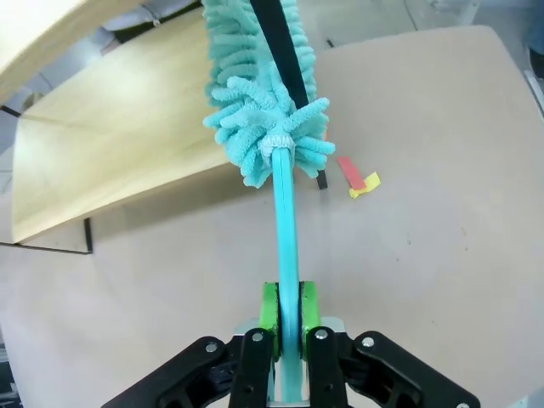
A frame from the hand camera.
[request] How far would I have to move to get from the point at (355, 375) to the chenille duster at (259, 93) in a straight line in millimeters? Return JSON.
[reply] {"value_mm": 138}
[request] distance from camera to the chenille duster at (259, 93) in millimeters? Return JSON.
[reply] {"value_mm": 155}
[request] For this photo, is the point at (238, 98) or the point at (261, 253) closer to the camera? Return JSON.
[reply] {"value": "point at (238, 98)"}
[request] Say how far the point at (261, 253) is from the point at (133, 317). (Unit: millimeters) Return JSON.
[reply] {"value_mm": 248}
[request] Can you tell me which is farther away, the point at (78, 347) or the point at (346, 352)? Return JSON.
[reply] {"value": "point at (78, 347)"}
